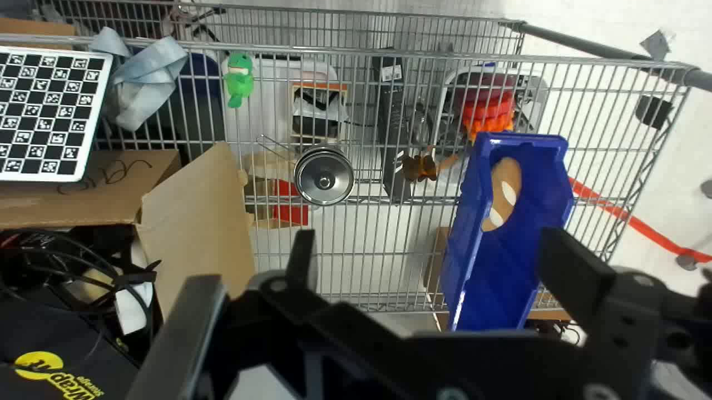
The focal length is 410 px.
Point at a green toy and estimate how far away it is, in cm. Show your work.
Pixel: (239, 80)
Opposite edges: (224, 80), (253, 80)
Size in pixels = 253 - 224 = 29 px
Physical size ≈ 4.1 cm
Distance from the camera = focal length · physical size / size in pixels = 410 · 4.1 / 29 = 58.0 cm
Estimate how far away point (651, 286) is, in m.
0.115
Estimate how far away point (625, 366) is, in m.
0.077
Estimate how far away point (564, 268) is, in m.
0.143
